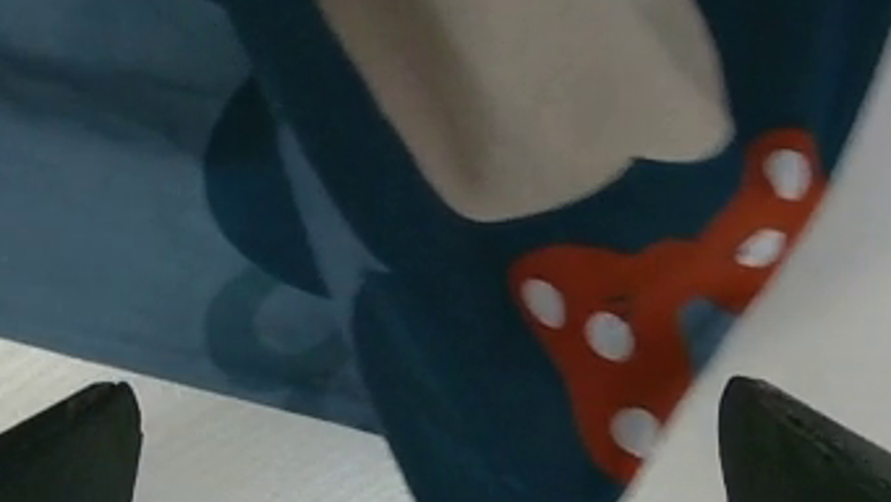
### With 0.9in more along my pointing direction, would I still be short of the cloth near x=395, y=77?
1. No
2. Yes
2

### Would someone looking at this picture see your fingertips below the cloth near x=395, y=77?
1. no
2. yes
2

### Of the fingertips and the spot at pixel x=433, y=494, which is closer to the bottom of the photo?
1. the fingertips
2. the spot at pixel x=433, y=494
2

